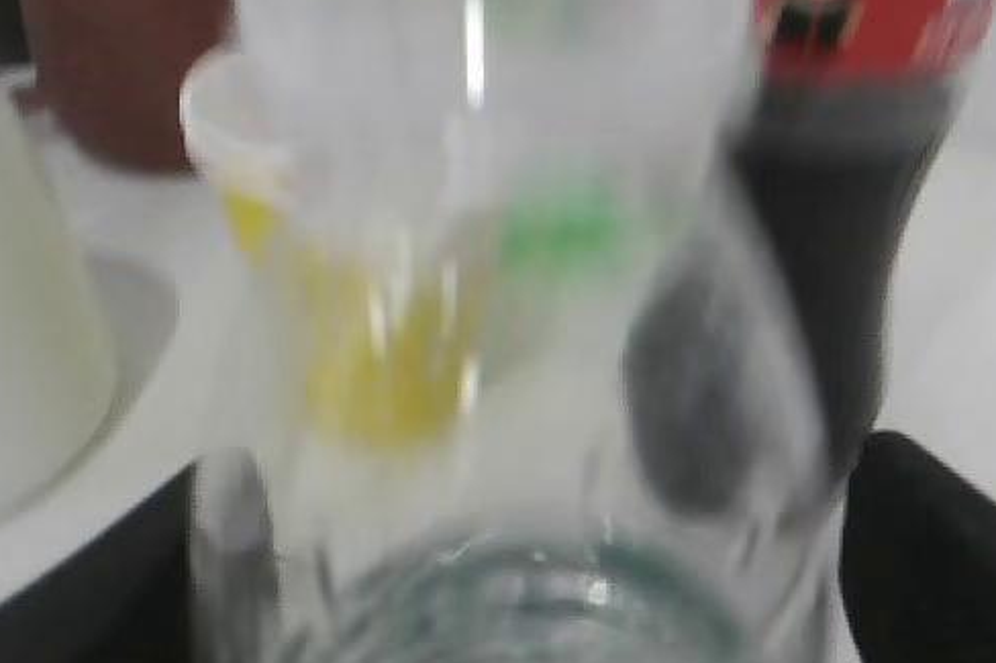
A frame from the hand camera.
* **lateral correction for the white mug:** left 14.3 centimetres
* **lens-to-white mug distance:** 26.9 centimetres
